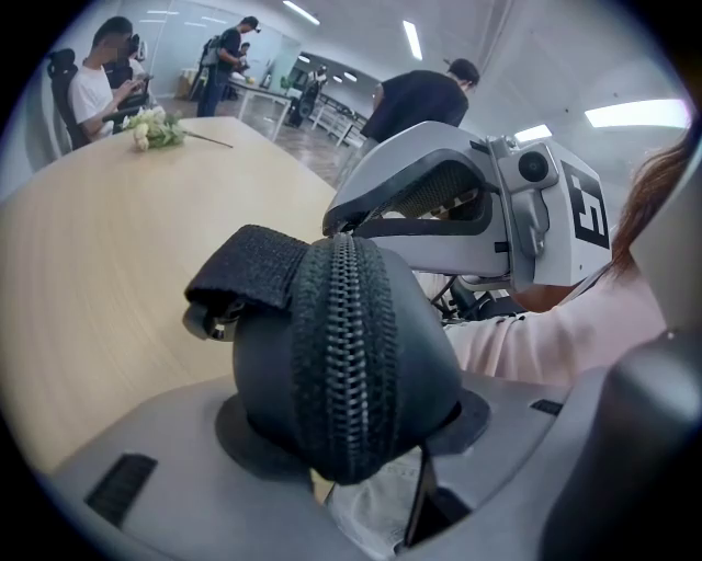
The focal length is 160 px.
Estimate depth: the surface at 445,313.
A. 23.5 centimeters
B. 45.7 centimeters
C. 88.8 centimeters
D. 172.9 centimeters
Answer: D
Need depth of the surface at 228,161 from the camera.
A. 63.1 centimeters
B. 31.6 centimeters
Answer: B
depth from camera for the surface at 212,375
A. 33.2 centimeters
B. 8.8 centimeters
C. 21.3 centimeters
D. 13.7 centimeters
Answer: D
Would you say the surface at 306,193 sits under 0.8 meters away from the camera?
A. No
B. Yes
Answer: B
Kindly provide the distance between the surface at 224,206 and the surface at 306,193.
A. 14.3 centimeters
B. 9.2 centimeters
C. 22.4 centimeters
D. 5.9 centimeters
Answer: C
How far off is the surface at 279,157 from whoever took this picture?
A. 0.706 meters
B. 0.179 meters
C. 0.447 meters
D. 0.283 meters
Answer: C
